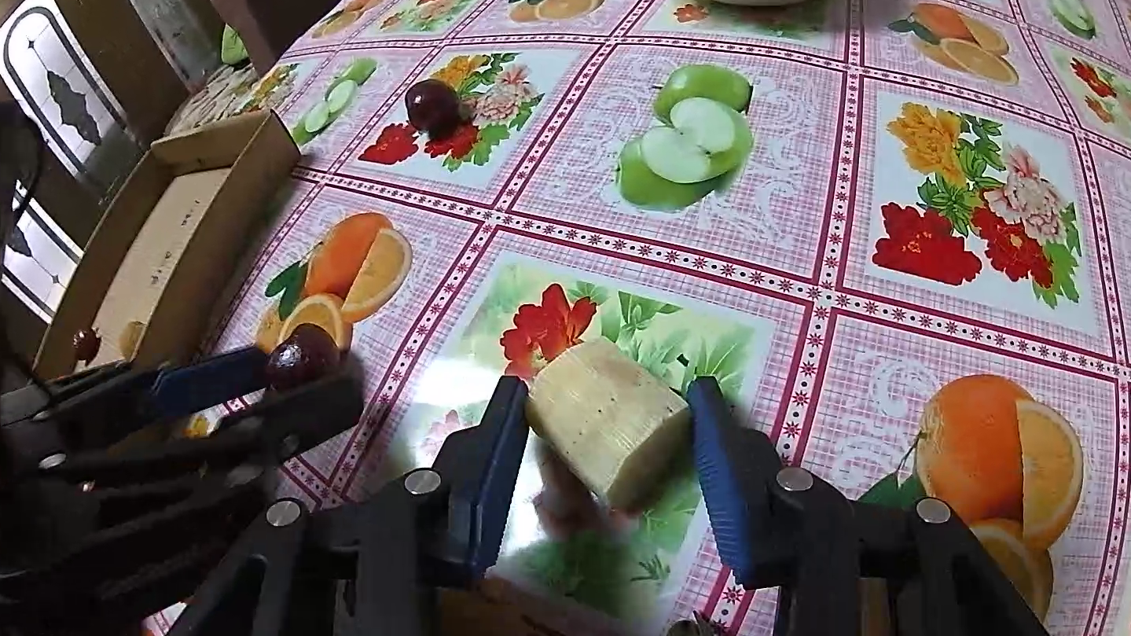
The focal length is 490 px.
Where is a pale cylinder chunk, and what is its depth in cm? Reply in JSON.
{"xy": [608, 424], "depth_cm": 10.5}
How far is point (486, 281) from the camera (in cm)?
16.7
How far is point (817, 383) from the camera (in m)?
0.123
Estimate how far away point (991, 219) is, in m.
0.135
